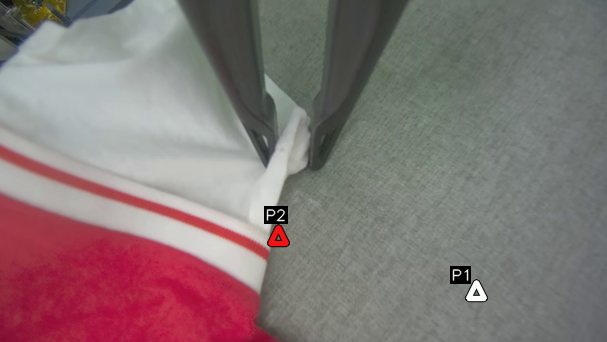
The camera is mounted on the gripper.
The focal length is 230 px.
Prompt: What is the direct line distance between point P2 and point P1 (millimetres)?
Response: The distance is about 70mm.

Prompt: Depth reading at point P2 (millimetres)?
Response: About 83mm.

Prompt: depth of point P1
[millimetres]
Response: The depth is 75mm.

